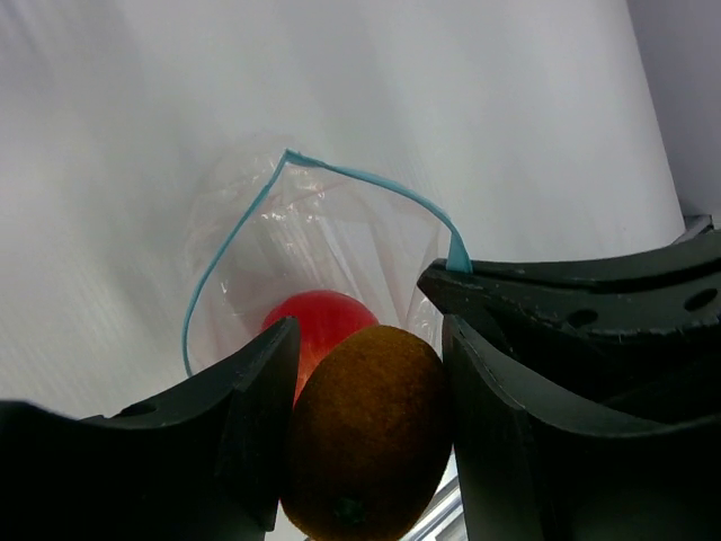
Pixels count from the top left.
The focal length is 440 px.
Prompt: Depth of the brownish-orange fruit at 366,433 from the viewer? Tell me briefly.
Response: The depth of the brownish-orange fruit at 366,433 is 10.6cm.

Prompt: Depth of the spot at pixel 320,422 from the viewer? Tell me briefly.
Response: The depth of the spot at pixel 320,422 is 10.9cm.

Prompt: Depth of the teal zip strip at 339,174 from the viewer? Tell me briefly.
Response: The depth of the teal zip strip at 339,174 is 32.1cm.

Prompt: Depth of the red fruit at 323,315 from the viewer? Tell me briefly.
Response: The depth of the red fruit at 323,315 is 25.3cm.

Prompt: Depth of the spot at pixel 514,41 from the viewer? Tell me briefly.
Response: The depth of the spot at pixel 514,41 is 39.9cm.

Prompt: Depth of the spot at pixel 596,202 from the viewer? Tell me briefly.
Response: The depth of the spot at pixel 596,202 is 45.4cm.

